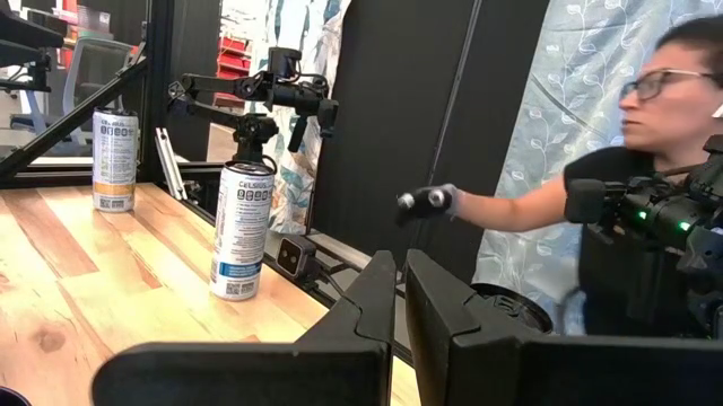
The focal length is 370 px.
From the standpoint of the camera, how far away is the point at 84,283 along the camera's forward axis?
0.401 meters

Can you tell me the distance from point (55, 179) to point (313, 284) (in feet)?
1.639

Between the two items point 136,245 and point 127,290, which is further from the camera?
point 136,245

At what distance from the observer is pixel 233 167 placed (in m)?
0.396

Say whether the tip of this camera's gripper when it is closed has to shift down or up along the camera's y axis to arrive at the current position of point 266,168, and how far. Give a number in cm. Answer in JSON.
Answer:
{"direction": "up", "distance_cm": 6.2}

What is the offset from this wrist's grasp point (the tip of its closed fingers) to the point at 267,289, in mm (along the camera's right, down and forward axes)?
(-135, 87, 359)

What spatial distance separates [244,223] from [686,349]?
1.327 ft

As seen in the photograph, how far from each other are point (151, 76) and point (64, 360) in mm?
522

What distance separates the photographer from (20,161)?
0.585 metres

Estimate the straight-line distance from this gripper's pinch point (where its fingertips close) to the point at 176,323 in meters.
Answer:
0.352

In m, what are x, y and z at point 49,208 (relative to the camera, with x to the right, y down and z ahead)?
(-0.473, 0.002, 0.542)

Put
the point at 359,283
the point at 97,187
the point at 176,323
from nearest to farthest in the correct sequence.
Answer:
the point at 359,283 < the point at 176,323 < the point at 97,187

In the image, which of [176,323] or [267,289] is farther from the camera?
[267,289]

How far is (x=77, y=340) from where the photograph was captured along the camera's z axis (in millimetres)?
326

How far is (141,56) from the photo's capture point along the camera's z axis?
2.094 feet

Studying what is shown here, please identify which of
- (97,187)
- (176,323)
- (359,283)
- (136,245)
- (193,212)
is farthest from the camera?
(193,212)

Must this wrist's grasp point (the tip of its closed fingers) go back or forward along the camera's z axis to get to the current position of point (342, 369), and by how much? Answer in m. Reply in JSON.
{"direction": "back", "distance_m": 0.074}

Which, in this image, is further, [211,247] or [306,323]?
[211,247]

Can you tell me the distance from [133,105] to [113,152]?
0.560ft

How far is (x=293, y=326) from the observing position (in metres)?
0.413

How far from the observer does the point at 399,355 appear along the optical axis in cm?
41.6

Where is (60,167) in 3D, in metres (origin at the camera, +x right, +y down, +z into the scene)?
(-0.539, -0.069, 0.641)

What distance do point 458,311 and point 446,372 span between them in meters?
0.011

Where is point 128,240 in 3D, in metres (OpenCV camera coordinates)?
(-0.329, 0.048, 0.505)

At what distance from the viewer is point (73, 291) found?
38.5 centimetres

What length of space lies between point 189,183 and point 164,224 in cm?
20.0

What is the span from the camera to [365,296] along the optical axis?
75mm
